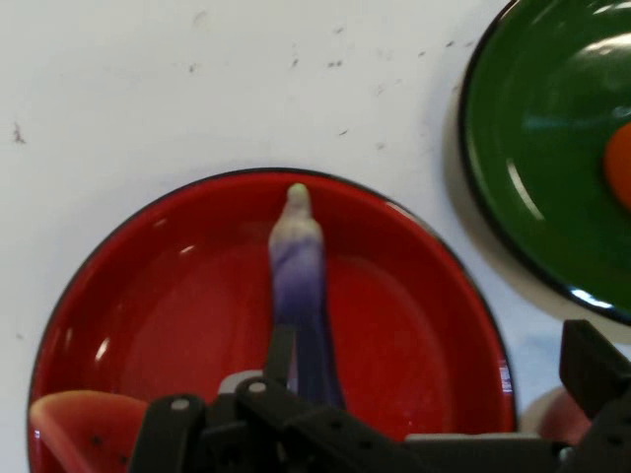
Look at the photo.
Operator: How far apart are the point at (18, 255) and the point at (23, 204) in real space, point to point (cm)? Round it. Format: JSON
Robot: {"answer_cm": 3}
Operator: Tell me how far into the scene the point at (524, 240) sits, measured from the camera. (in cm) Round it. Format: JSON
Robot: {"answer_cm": 31}
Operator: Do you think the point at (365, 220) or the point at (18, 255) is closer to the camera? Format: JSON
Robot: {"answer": "point at (365, 220)"}
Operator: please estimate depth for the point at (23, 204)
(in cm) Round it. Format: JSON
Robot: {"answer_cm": 38}
